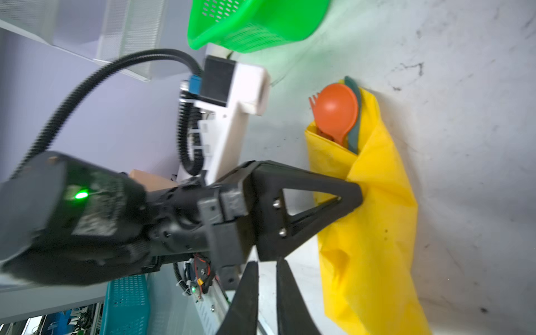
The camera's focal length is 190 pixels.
Looking through the camera, the napkin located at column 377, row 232 is about 122mm away.
For the fingertips to be even with the orange spoon, the arm must advance 104mm.
In its own frame, the gripper should go toward the orange spoon by 65mm to the right and 51mm up.
Compared with the jaws, the napkin is off to the right.
